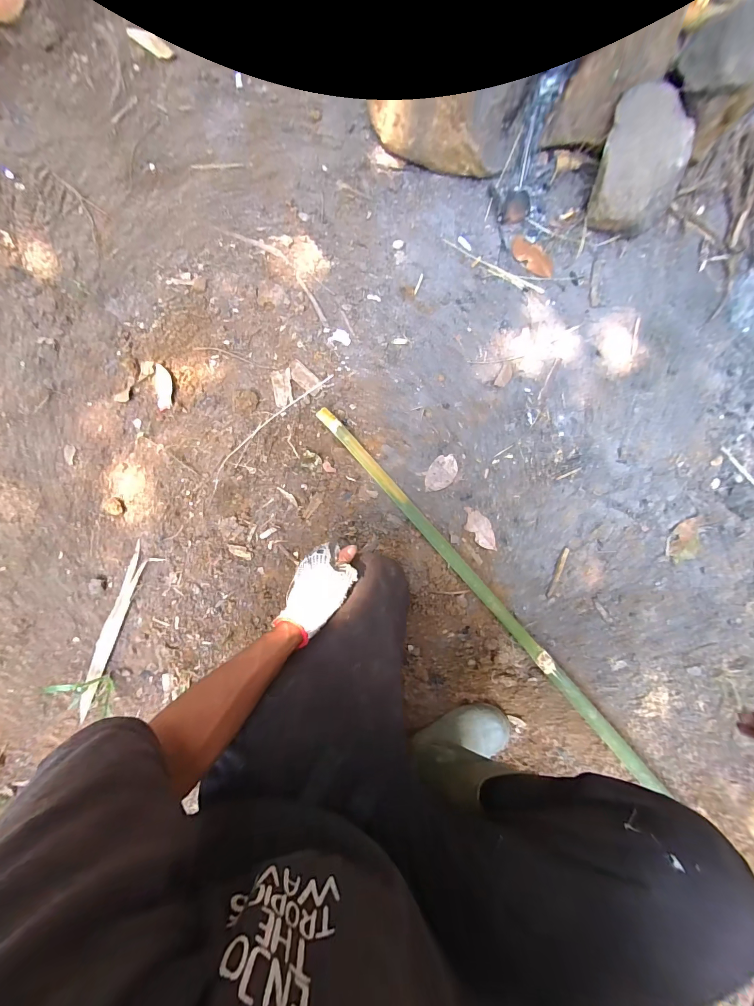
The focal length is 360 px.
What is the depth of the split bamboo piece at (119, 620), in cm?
62.0
